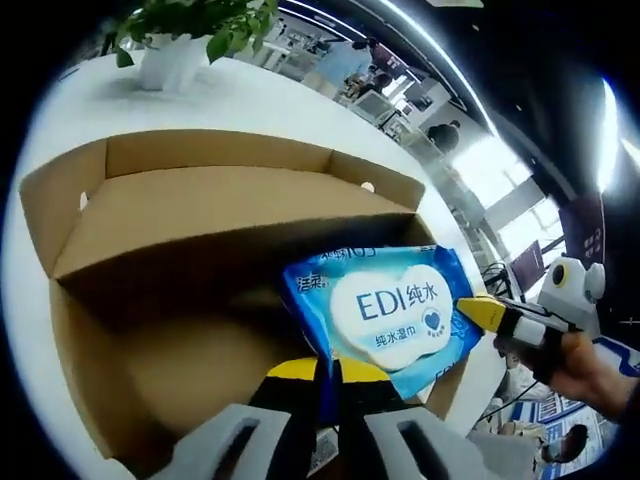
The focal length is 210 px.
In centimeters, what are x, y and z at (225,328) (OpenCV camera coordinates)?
(-7.5, 4.9, 13.3)

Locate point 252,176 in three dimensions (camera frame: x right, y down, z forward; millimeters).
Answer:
(-67, -73, 165)

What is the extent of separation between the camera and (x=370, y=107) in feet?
6.40

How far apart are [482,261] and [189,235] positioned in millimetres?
2385

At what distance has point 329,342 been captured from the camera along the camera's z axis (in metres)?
0.10

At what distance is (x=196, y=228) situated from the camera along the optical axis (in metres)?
0.07

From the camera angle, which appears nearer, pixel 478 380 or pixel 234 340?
pixel 234 340

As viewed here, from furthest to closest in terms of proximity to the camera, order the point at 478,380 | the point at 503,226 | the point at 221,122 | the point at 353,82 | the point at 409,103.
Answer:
the point at 503,226 → the point at 409,103 → the point at 353,82 → the point at 478,380 → the point at 221,122

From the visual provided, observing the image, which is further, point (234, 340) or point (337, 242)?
point (337, 242)

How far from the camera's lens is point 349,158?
272 millimetres

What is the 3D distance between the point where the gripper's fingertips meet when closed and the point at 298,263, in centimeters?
5.1

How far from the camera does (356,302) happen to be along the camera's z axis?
12.9 centimetres

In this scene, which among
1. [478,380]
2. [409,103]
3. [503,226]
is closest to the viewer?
[478,380]

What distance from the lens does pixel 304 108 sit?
46.3 centimetres

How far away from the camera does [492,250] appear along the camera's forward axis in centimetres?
172.7

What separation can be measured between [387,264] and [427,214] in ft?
1.66

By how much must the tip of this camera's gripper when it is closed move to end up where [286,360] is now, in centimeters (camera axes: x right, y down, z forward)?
(-3.1, 2.7, 2.3)

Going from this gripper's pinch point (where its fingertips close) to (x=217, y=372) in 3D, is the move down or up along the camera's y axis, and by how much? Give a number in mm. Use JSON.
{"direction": "down", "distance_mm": 25}

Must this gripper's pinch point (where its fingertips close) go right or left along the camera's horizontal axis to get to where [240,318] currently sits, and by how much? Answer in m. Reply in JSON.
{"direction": "left", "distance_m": 0.064}

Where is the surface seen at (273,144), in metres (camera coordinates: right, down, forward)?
(-0.066, -0.136, 0.214)

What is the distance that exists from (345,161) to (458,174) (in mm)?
4553

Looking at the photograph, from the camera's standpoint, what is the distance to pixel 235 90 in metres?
0.32

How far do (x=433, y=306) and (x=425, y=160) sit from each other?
2.69 m

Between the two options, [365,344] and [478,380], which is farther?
[478,380]

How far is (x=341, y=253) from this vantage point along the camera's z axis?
13.7 centimetres

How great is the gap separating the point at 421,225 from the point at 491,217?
14.947 feet

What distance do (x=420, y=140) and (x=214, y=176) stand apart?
259.6 cm
